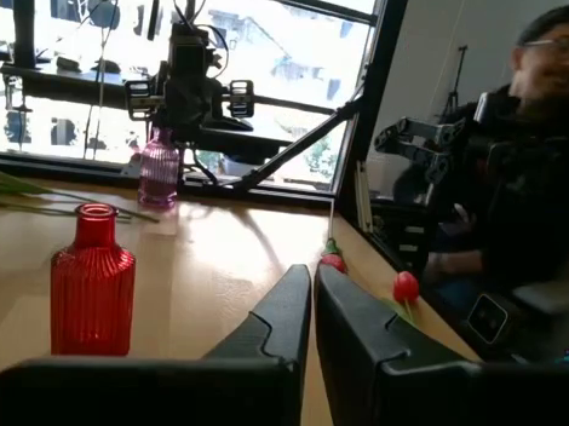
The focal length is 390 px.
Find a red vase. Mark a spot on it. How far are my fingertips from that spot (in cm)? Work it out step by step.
Where the fingertips would meet: pixel (313, 280), depth ≈ 11.0 cm
Red vase: pixel (93, 281), depth ≈ 28.2 cm
Forward = object depth − fingertip depth = 28.2 − 11.0 = 17.2 cm
Right of the fingertips ≈ -14.3 cm
Down from the fingertips ≈ 3.1 cm
Straight-line distance = √(forward² + right² + down²) = √(17.2² + (-14.3)² + 3.1²) = 22.6 cm
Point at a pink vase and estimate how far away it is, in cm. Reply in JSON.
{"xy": [160, 172], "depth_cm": 63.3}
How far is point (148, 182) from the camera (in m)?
0.638
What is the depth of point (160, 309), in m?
0.393
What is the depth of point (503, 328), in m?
0.435
